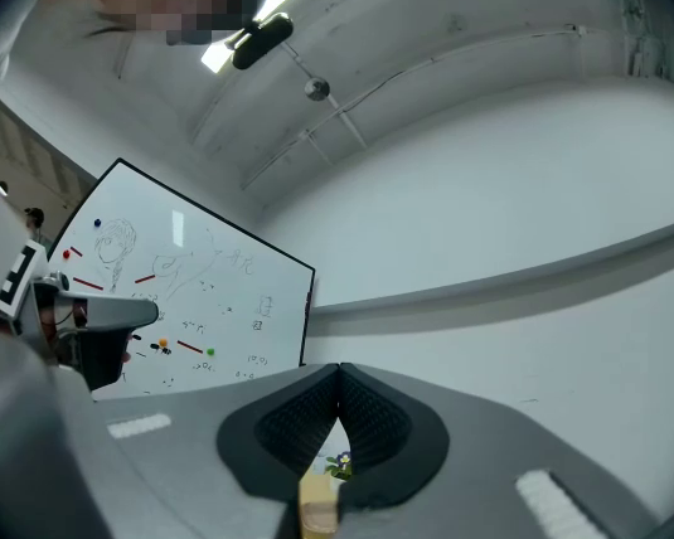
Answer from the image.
- In terms of distance to the camera, which is greater: the surface at (386, 111) or the surface at (476, 127)?
- The surface at (386, 111)
- Work out how far the surface at (217, 290) is from the camera's viewpoint.
- 2.4 feet
- What's the camera depth reading for the surface at (437, 380)?
- 2.3 feet
